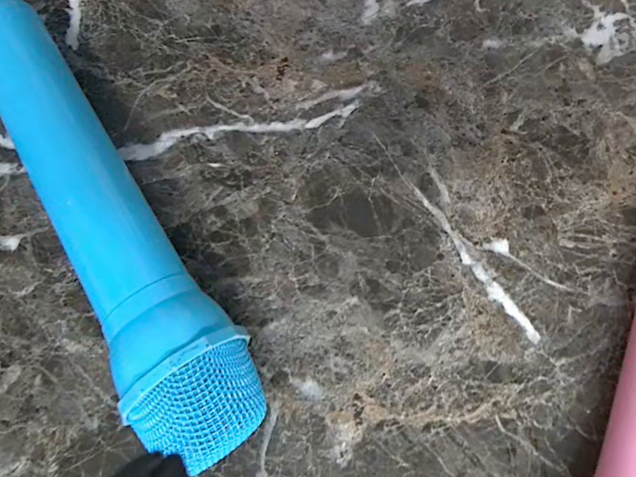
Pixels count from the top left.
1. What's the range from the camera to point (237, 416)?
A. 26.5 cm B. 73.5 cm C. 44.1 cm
A
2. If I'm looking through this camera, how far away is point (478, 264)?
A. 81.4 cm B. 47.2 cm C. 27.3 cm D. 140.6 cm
C
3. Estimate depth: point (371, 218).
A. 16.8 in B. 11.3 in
B
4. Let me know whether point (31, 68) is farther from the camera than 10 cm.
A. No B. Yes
B
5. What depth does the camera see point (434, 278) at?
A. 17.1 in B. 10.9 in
B
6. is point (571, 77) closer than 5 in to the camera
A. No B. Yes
A
